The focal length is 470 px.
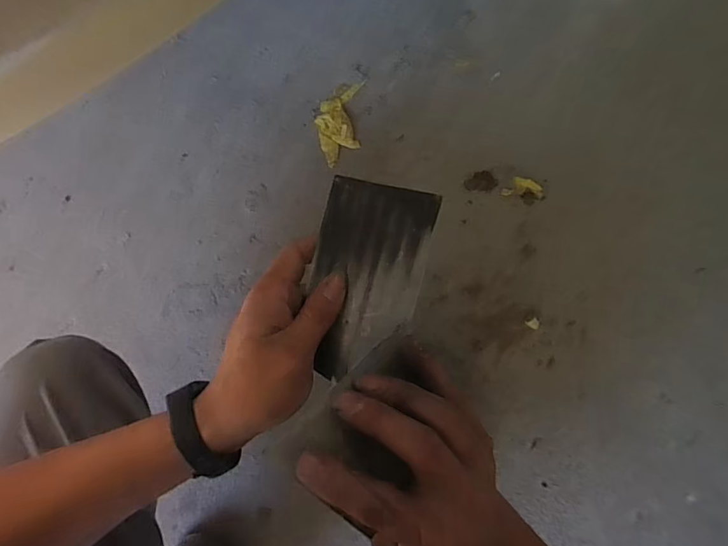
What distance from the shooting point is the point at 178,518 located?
0.641 metres

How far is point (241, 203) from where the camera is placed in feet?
2.116

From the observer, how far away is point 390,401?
241 mm

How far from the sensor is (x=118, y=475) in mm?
289

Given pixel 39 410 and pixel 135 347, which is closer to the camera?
pixel 39 410

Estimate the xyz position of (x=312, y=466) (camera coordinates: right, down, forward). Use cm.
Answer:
(-2.4, 8.9, 21.7)

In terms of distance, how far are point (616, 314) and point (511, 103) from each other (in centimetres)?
31.8

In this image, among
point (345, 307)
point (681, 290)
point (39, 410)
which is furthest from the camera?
point (681, 290)

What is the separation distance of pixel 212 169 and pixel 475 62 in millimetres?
387

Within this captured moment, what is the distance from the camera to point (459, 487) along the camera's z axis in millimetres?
235

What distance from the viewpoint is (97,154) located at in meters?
0.642

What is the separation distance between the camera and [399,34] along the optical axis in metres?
0.639

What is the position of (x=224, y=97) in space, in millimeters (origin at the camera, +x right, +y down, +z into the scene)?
(-190, -240, 642)

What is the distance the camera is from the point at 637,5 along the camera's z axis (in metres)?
0.649

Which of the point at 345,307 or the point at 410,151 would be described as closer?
the point at 345,307

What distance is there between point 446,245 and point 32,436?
498 mm

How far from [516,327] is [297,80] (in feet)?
1.477

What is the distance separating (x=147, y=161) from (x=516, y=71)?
0.515 m

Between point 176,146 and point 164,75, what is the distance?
9.9 cm

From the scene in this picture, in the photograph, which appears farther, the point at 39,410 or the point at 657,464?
the point at 657,464

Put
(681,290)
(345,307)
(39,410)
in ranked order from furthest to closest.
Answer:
(681,290) → (39,410) → (345,307)

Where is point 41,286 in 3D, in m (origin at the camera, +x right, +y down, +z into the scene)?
(-0.444, 0.019, 0.646)

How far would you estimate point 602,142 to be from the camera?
690mm
